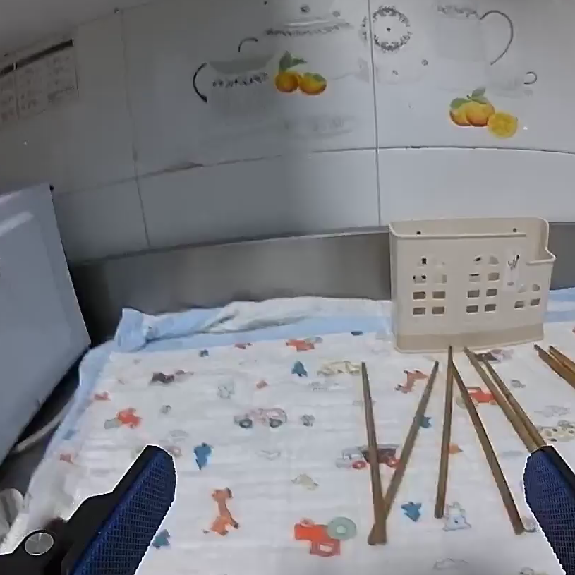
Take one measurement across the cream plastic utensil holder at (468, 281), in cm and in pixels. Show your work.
Real span ≈ 15.5 cm
Edge pixels: (471, 218), (476, 347)
Span in the image = √((476 − 471)² + (347 − 218)²) = 129 px
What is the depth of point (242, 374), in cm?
48.5
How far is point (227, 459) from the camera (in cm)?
36.5
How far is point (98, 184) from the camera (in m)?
0.53
